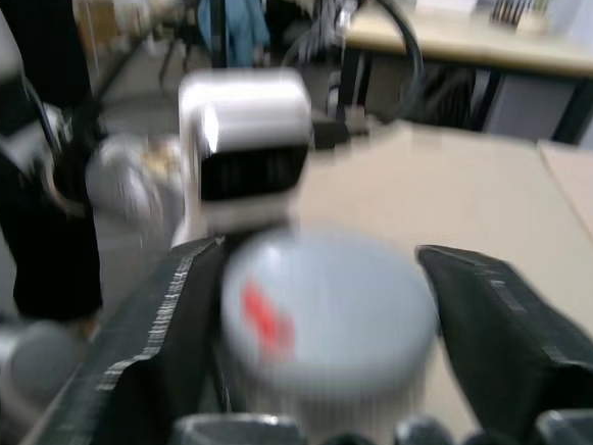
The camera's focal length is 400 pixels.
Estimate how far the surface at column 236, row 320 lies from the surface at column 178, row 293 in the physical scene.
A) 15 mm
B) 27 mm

A

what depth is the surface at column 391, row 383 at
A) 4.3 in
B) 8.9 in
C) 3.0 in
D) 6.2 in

C

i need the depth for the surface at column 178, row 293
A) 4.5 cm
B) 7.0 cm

B

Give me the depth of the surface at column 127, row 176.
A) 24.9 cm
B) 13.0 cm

A

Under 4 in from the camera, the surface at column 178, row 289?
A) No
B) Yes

B

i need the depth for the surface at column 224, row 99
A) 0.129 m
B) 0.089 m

A

